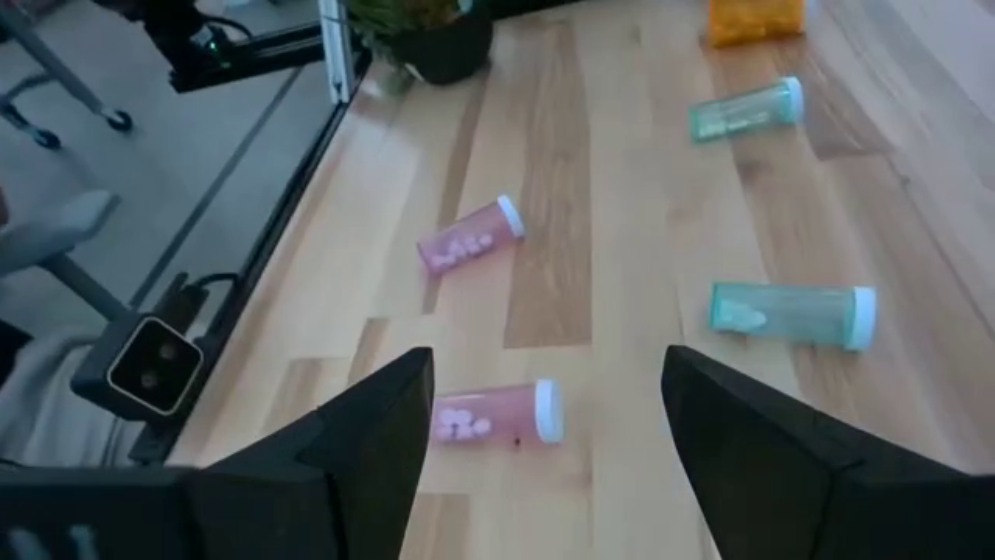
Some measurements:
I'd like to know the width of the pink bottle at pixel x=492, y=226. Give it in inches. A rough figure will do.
Around 1 in.
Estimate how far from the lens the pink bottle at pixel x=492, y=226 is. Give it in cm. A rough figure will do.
Around 30 cm.
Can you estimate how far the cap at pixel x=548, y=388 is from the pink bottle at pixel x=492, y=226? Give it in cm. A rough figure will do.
Around 12 cm.
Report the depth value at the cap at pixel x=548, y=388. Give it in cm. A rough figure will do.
Around 22 cm.
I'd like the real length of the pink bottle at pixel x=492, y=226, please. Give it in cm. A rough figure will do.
Around 6 cm.
